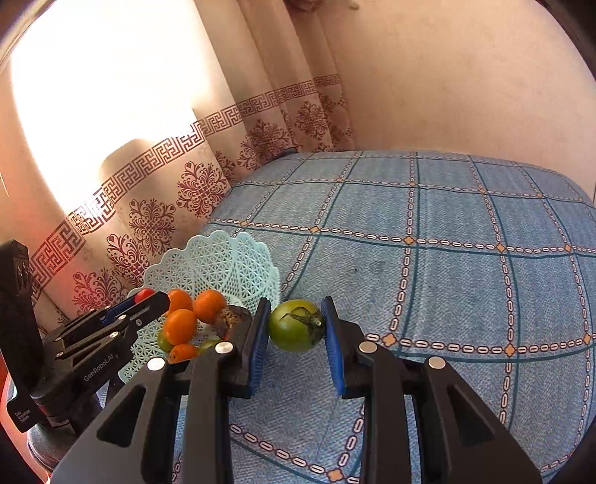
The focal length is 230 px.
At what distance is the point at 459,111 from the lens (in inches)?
26.24

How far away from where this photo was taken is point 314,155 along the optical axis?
531 mm

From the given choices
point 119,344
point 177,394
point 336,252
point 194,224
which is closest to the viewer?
point 177,394

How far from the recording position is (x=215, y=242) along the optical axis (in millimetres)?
278

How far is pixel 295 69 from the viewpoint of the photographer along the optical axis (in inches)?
22.43

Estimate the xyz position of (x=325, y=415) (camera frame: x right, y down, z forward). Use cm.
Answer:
(2.4, 13.7, 14.8)

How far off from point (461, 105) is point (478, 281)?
93.1 centimetres

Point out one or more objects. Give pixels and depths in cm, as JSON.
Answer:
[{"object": "blue checked bedspread", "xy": [466, 238], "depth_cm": 22.3}, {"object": "green tomato", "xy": [296, 325], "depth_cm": 9.8}]

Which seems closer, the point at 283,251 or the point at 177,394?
the point at 177,394

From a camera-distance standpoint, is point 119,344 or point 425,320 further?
point 425,320

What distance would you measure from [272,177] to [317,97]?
15.75 inches

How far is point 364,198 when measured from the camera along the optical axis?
0.33m

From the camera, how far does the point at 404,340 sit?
0.569 ft

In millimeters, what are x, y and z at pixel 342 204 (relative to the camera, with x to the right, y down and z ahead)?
(68, -61, 329)

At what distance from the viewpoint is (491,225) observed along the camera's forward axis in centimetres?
21.7

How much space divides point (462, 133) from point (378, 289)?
38.60 inches

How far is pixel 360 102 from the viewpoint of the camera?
0.88 m

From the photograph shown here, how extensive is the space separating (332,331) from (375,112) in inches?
42.71
